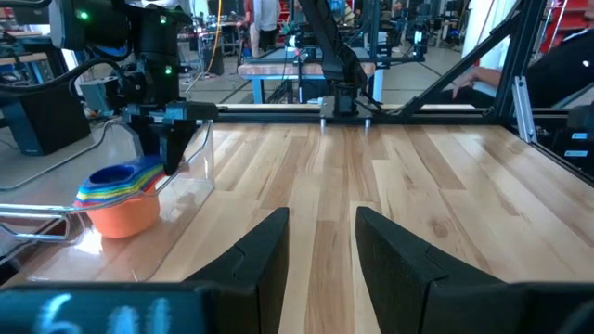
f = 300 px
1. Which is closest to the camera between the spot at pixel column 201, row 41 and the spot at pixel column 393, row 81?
the spot at pixel column 393, row 81
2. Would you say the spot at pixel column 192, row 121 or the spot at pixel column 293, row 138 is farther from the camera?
the spot at pixel column 293, row 138
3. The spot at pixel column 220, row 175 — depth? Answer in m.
0.522 meters
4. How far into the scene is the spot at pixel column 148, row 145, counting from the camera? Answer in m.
0.388 meters
